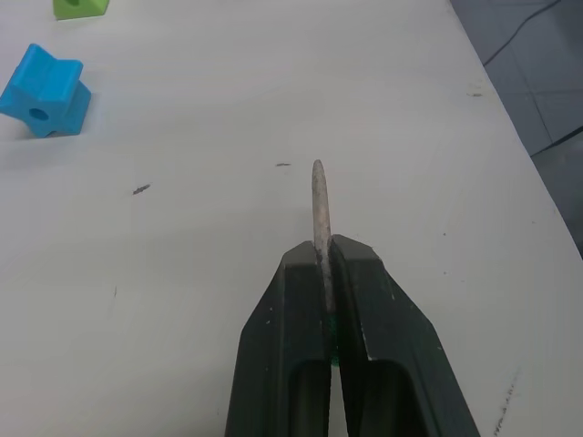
Say which is more distant from the camera: the spot at (5, 98) or the spot at (544, 208). I'd go with the spot at (5, 98).
If I'm looking through this camera, how far away is the spot at (101, 292)? Its depth is about 13 cm.
distance the spot at (381, 317) and the spot at (137, 192) ~12 cm
Need depth of the spot at (137, 192) from the camera. That's 15 cm.
How far is the spot at (5, 98) away from the spot at (81, 115)? roughly 3 cm
Which one's nearer, the spot at (537, 187) or the spot at (81, 115)? That's the spot at (537, 187).
Estimate the true distance between the spot at (544, 208) and the spot at (537, 187). About 1 cm apart.
